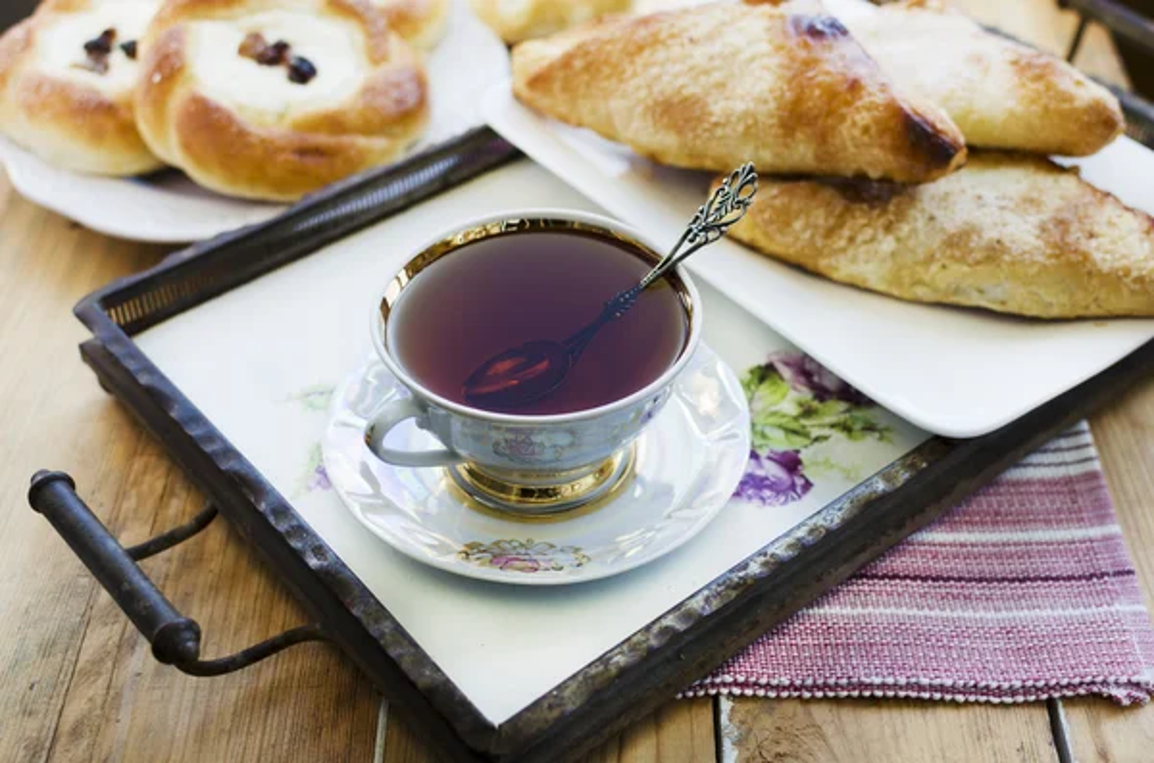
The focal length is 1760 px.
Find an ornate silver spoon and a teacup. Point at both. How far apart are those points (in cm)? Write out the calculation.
Ornate silver spoon: pixel (560, 356), depth ≈ 56.7 cm
Teacup: pixel (508, 437), depth ≈ 54.3 cm
Difference across the image ≈ 3.0 cm
Depth difference = 56.7 - 54.3 = 2.4 cm
Distance = sqrt(difference across the image^2 + depth difference^2) = sqrt(3.0^2 + 2.4^2) = 3.8 cm
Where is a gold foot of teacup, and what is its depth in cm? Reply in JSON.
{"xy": [545, 487], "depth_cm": 58.1}
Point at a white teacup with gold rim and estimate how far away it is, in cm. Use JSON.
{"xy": [516, 314], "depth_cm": 58.0}
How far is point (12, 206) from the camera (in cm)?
80.5
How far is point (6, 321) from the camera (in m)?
0.725
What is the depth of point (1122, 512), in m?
0.633
